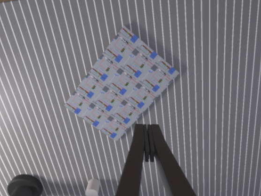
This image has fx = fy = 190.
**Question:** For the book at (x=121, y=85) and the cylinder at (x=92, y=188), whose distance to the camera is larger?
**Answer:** cylinder

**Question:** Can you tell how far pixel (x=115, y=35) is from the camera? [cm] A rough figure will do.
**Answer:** 39

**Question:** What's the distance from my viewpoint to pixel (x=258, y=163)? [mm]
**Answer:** 511

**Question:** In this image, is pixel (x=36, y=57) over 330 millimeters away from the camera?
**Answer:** Yes

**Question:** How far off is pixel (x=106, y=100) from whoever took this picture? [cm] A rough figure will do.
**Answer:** 44

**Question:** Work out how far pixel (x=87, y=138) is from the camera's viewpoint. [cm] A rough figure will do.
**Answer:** 49

